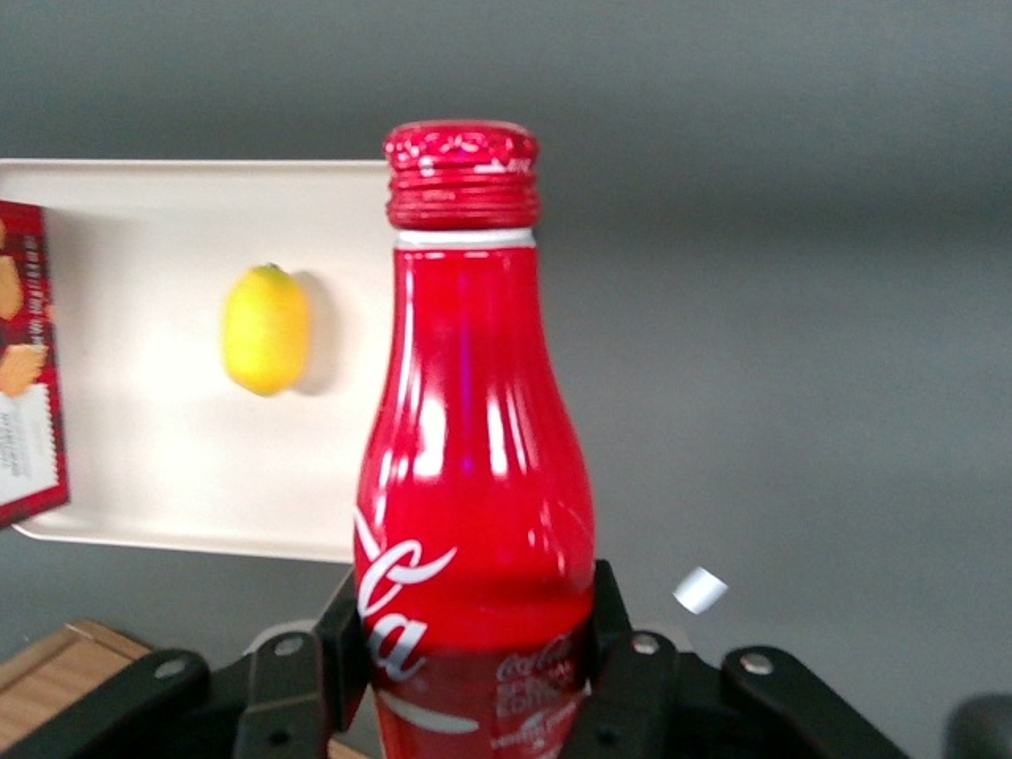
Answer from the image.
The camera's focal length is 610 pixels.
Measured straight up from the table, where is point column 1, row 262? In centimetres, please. 4.2 cm
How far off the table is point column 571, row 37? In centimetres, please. 0.0 cm
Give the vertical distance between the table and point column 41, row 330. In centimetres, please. 1.5 cm
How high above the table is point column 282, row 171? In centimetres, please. 0.0 cm
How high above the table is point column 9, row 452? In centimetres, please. 4.6 cm
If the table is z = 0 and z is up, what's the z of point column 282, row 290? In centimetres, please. 4.2 cm
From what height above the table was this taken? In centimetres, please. 39.4 cm
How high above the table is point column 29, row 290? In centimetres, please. 2.3 cm
